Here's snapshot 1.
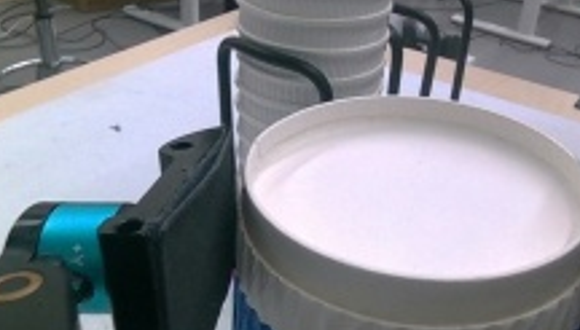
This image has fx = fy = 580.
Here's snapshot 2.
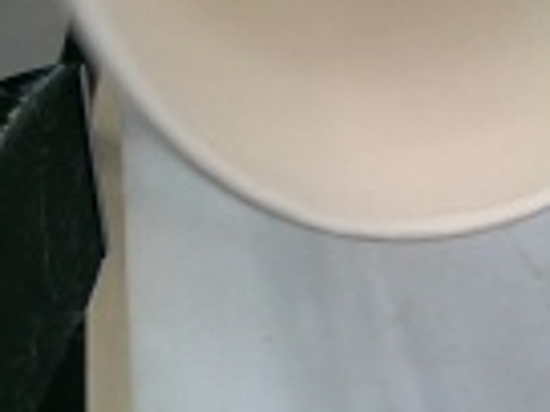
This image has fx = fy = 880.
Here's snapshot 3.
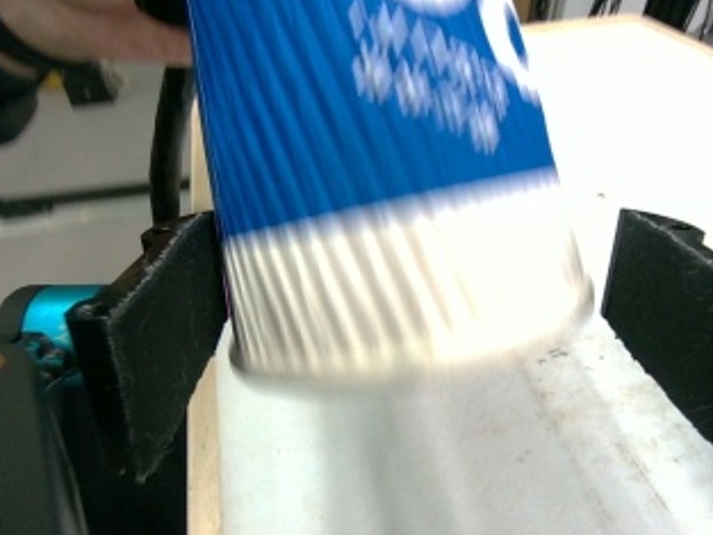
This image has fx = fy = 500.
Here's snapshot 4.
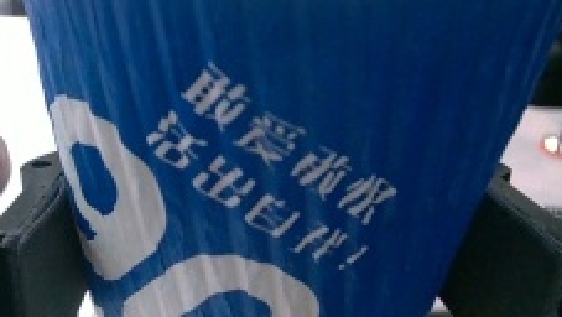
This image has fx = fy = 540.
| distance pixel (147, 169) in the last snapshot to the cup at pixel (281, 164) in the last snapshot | 1.6 centimeters |
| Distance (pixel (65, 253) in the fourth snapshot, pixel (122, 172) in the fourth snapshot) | 2.5 centimeters |
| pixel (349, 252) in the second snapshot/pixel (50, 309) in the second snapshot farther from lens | pixel (349, 252) in the second snapshot |
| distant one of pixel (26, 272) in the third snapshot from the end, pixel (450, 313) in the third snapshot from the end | pixel (450, 313) in the third snapshot from the end |
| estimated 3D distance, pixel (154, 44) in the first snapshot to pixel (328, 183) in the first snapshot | 56.5 centimeters |
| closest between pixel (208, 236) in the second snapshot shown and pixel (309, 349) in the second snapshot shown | pixel (309, 349) in the second snapshot shown |
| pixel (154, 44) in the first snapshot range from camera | 62.7 centimeters |
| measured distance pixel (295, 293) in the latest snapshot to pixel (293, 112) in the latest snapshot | 2.8 centimeters |
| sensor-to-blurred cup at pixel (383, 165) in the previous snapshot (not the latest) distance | 8.8 centimeters |
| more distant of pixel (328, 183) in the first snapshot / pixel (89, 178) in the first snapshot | pixel (89, 178) in the first snapshot |
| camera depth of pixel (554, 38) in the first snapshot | 269.9 centimeters |
